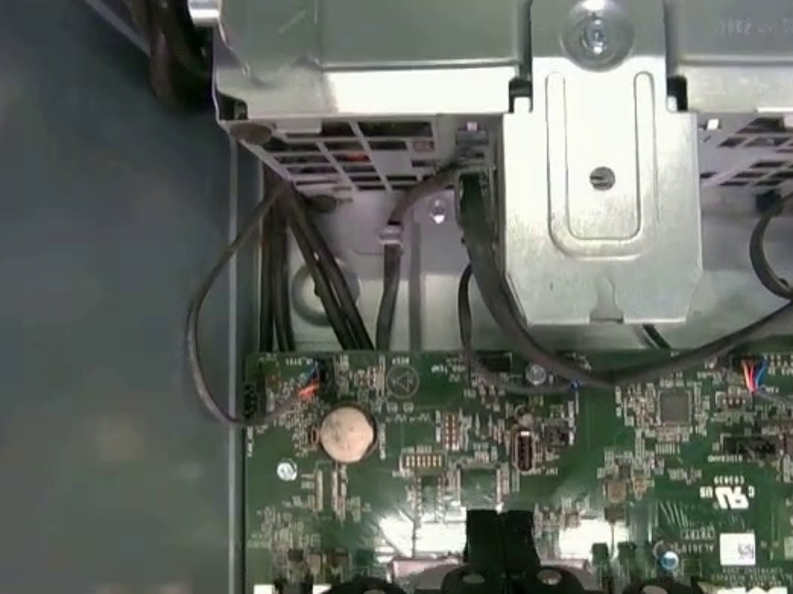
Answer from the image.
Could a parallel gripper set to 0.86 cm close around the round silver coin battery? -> no
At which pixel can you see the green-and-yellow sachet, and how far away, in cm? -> can't see any green-and-yellow sachet
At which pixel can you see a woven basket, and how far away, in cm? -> not in this picture
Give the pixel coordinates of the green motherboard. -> x=660, y=459
